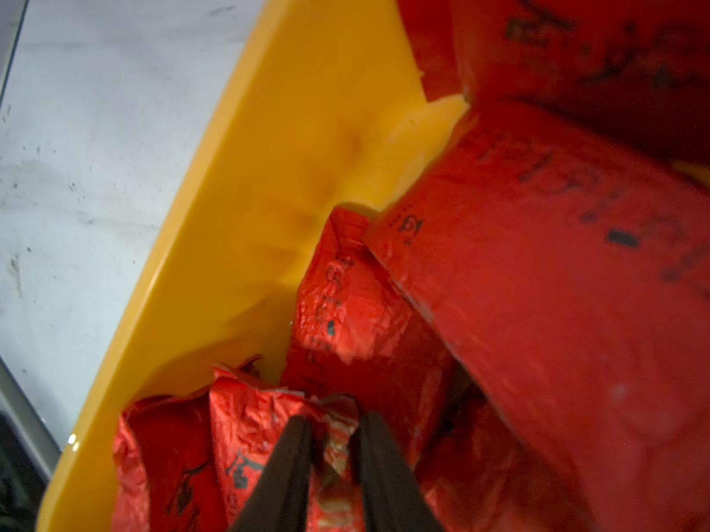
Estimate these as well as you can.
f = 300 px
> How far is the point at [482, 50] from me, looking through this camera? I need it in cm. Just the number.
7.2
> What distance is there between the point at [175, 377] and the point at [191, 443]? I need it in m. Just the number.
0.022
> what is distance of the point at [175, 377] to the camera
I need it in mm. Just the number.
94
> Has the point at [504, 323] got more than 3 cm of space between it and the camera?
Yes.
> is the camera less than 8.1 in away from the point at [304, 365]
Yes.
